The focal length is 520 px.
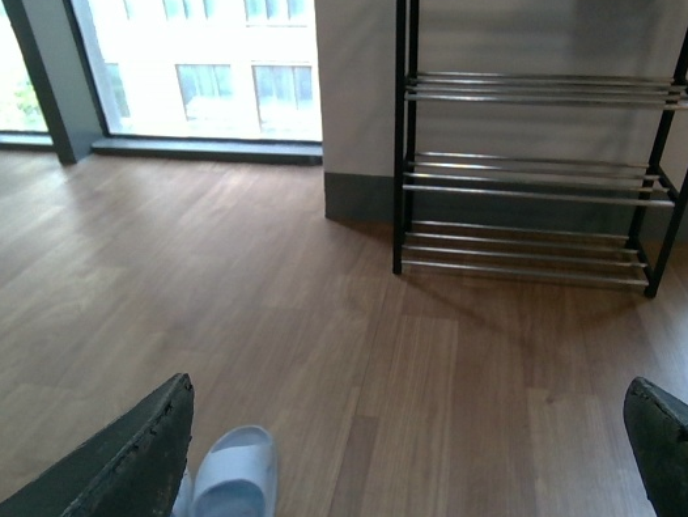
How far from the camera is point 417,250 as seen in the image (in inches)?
44.70

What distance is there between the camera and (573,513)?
0.599 m

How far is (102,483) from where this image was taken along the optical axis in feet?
0.230

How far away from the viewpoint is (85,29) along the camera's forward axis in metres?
1.653

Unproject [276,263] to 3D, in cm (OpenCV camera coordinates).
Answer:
(-14.0, 1.1, 110.0)

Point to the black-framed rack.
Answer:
[536, 126]

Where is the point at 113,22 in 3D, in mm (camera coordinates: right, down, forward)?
(-731, -747, 1696)

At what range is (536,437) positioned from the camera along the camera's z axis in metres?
0.693

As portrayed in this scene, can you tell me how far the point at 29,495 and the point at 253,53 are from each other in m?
1.817

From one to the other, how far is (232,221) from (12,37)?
113.5 centimetres

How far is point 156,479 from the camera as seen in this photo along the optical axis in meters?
0.084

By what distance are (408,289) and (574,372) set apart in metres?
0.338

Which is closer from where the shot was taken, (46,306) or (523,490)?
(523,490)

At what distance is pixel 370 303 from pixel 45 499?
913mm

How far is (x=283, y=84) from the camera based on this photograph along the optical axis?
175.9 cm

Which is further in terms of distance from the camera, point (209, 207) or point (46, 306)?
point (209, 207)

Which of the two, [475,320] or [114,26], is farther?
[114,26]

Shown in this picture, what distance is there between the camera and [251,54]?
5.669 ft
